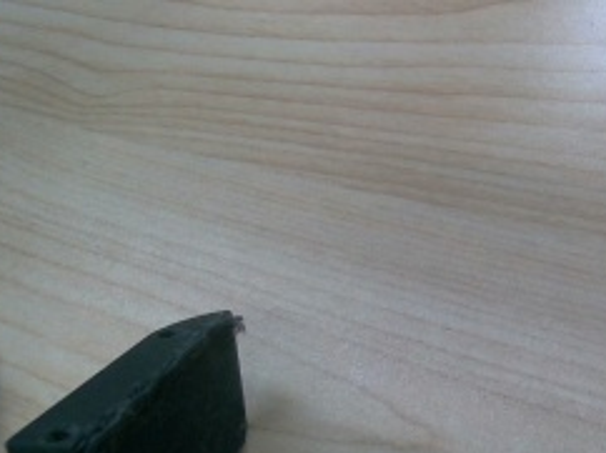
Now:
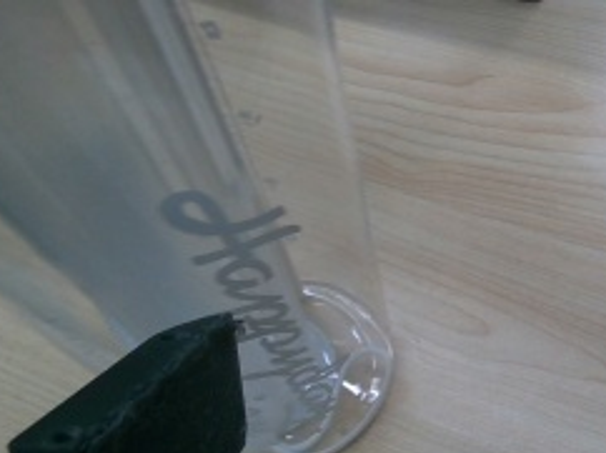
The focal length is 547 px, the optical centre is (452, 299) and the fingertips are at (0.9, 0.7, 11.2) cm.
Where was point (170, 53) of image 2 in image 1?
out of view
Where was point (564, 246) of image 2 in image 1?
[343, 195]
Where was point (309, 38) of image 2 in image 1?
out of view
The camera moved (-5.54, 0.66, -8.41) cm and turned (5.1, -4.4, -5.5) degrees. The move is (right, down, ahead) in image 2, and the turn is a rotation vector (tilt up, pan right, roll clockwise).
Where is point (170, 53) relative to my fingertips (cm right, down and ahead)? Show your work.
Match in image 1: out of view, so can't triangulate
Depth by eye ≈ 10.0 cm
Right of the camera = (x - centre x) · depth / focal length = (170 - 452) · 10.0 / 547 = -5.2 cm
Down from the camera = (y - centre y) · depth / focal length = (53 - 299) · 10.0 / 547 = -4.5 cm
From the fingertips = (right, down, depth) - fingertips = (-5.2, -4.5, 10.0) - (0.9, 0.7, 11.2) = (-6.1, -5.2, -1.2) cm
Would closing now pinch that exact spot? no
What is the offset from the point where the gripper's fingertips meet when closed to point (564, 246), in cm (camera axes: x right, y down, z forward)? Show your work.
Match in image 1: (343, 195)
Lens distortion: small
Corrected for the turn = (343, 195) rotated by (-5.1, 4.4, 5.5) degrees = (395, 238)
Parallax in x = 395 - 564 = -169 px
Pixels from centre = 395 - 452 = -57 px
Depth = (focal length · move right - pixels from centre · move ahead) / parallax = (547 · (-5.54) - (-57) · (-8.41)) / (-169) = (-3030.38 - 479.37) / (-169) = -3509.75 / (-169) = 20.8 cm
Right of the camera = (x - centre x) · depth / focal length = (564 - 452) · 20.8 / 547 = 4.3 cm
Down from the camera = (y - centre y) · depth / focal length = (246 - 299) · 20.8 / 547 = -2.0 cm
From the fingertips = (right, down, depth) - fingertips = (4.3, -2.0, 20.8) - (0.9, 0.7, 11.2) = (3.4, -2.7, 9.6) cm
Would closing now pinch that exact spot? no
